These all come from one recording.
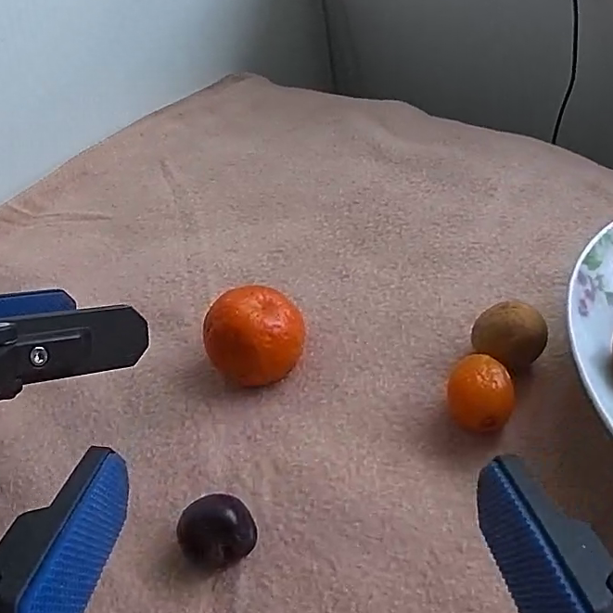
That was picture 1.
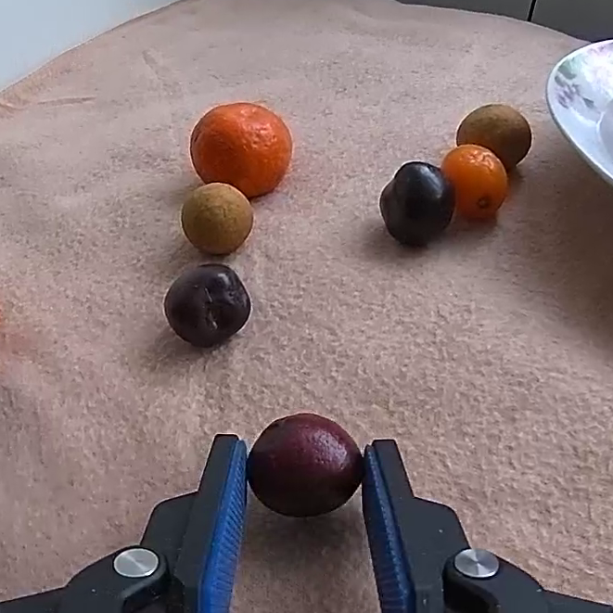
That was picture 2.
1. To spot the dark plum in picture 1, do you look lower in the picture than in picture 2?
Yes
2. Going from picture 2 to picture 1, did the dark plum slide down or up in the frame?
Down
